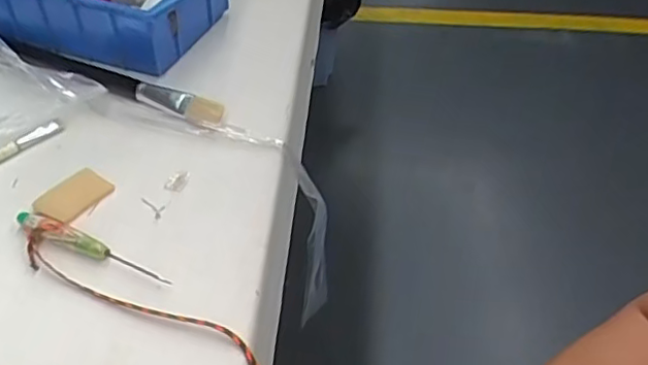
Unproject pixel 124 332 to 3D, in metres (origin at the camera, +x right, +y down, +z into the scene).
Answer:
(-0.112, 0.084, 0.361)

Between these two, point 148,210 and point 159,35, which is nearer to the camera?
point 148,210

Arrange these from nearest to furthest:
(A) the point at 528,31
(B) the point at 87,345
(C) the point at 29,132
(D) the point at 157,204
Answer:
(B) the point at 87,345, (D) the point at 157,204, (C) the point at 29,132, (A) the point at 528,31

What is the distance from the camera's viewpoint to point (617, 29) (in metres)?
2.495

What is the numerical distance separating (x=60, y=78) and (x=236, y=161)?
0.176 metres

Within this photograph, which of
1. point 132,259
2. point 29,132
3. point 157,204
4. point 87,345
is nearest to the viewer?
point 87,345

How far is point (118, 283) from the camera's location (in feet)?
1.256

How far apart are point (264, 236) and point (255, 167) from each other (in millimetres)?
67

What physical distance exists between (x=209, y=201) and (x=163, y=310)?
0.313 feet

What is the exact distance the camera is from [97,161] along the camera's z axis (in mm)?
467

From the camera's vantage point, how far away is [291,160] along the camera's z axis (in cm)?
47.5

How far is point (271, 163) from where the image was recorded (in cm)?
46.4

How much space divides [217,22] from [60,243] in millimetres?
288

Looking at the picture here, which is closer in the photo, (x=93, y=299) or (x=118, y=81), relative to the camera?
(x=93, y=299)

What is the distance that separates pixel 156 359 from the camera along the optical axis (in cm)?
34.6

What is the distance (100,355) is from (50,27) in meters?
0.330

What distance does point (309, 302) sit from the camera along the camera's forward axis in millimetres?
565

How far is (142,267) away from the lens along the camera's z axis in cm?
38.8

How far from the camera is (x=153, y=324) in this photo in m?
0.362

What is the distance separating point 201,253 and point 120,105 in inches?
6.74

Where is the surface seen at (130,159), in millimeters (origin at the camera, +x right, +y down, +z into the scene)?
(-139, -17, 464)

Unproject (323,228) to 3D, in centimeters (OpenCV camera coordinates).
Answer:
(0.0, 3.7, 52.0)

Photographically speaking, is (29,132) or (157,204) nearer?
(157,204)
